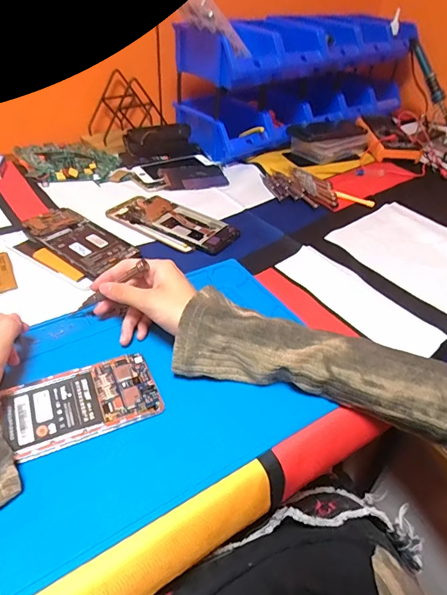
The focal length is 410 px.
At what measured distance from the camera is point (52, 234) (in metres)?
0.518

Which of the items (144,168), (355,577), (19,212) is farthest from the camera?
(144,168)

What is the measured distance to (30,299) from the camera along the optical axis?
436mm

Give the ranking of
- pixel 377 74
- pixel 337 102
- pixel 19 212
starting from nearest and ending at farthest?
pixel 19 212 → pixel 337 102 → pixel 377 74

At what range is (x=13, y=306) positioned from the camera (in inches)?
16.82

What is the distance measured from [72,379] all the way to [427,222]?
1.765 feet

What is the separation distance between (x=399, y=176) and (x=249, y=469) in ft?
2.098

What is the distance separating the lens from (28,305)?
1.411 feet

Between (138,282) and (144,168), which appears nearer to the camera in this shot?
(138,282)

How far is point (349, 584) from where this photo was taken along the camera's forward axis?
0.306 m

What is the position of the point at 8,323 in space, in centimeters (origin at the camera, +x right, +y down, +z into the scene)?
(-17.8, 2.2, 33.8)

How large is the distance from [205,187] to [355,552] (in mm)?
532

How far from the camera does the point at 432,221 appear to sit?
60.9 centimetres

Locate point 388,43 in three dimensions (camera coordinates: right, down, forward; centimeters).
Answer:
(34.8, -53.8, 86.0)

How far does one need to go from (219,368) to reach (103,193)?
0.397 meters

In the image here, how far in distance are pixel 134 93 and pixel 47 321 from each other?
0.567m

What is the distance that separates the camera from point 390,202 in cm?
65.8

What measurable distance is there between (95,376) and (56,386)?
1.32 inches

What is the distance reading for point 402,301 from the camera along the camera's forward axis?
476mm

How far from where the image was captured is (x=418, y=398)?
324mm

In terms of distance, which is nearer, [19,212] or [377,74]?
[19,212]

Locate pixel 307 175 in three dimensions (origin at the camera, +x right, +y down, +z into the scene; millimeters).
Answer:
(147, -214, 713)

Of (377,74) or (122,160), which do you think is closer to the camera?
(122,160)
